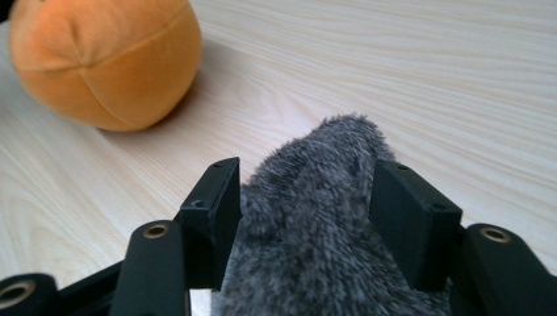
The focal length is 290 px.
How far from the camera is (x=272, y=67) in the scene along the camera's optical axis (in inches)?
10.11

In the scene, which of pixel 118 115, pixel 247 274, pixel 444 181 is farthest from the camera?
pixel 118 115

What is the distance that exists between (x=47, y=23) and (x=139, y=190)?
0.365ft

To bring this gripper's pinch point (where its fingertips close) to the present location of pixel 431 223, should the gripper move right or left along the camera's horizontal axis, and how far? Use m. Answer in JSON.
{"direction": "right", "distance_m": 0.028}

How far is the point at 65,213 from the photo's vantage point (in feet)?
0.644

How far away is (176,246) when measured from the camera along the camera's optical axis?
2.37 inches

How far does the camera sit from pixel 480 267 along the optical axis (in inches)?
2.21

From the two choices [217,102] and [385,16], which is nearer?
[217,102]

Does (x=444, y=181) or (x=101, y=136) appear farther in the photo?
(x=101, y=136)

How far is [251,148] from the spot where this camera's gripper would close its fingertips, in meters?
0.096

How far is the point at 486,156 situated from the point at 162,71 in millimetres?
212

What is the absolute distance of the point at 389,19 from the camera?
27.3cm

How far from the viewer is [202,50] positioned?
0.297 metres

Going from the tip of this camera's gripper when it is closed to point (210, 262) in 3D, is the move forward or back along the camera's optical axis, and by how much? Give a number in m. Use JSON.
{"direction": "back", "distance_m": 0.041}

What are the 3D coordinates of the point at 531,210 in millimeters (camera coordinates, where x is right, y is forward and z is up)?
(129, 144, -27)

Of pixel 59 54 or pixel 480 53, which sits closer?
pixel 59 54

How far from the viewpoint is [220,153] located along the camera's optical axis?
205mm

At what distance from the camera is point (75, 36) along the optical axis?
16.3 centimetres

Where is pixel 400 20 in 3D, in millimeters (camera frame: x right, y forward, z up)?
(115, 269, 130)

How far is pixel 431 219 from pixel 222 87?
0.713 ft

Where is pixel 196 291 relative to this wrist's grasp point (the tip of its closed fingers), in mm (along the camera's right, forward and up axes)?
(-52, 37, -63)

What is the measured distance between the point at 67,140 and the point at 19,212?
0.069 m

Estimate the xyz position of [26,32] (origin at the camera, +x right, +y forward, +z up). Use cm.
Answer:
(-14.6, 16.6, 7.3)

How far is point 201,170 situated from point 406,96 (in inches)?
6.16

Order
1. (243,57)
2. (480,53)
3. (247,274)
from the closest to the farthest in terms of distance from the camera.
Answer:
(247,274) < (480,53) < (243,57)

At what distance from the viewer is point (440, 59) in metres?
0.225

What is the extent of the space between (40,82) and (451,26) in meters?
0.314
